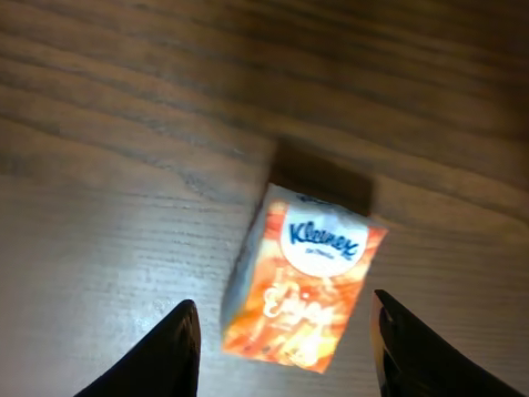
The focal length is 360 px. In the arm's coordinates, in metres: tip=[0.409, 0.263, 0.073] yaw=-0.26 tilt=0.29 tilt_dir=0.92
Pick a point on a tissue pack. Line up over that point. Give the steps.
Tissue pack: pixel (304, 280)
Spot straight below the gripper: (261, 262)
Error right in the picture: about 0.017 m
Error up in the picture: about -0.007 m
Picture right, in the arm's axes = (cos(yaw), sin(yaw)) = (cos(-0.26), sin(-0.26)) = (0.966, -0.257)
Picture up, in the arm's axes = (-sin(yaw), cos(yaw)) = (0.257, 0.966)
Move = error right * picture right + error up * picture up = 0.017 * (0.966, -0.257) + (-0.007) * (0.257, 0.966) = (0.015, -0.011) m
Goal = tip + move = (0.409, 0.263) + (0.015, -0.011) = (0.424, 0.252) m
Distance to move = sqrt(0.015^2 + (-0.011)^2) = 0.019 m
Already lined up (within 0.02 m)? 0.019 < 0.02, so yes
